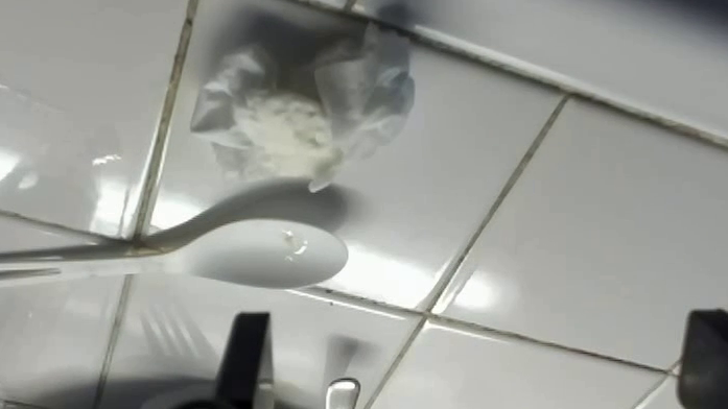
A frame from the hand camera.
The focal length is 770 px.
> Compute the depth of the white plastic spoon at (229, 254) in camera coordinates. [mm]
259 mm
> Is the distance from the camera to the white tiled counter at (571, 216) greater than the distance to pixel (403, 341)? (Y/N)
N
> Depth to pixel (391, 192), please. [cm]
25.2 cm
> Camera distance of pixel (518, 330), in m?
0.299 m
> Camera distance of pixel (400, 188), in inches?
9.9 in
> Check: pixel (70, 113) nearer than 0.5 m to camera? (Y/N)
Y
